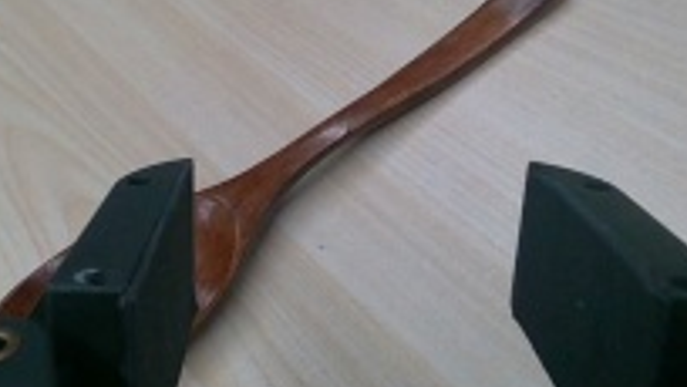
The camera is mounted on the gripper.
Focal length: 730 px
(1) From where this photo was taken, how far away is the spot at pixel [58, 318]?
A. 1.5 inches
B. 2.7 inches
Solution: B
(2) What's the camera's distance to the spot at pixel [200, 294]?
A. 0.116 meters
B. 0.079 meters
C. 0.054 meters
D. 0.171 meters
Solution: D
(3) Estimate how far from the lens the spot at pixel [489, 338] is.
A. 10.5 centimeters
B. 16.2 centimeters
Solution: B
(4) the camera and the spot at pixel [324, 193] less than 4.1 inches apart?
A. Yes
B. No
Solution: B
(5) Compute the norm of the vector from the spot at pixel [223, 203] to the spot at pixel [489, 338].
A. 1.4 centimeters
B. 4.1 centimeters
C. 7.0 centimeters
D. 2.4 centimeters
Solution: C
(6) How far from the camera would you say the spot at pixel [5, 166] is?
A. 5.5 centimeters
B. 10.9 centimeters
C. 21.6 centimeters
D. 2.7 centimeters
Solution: C
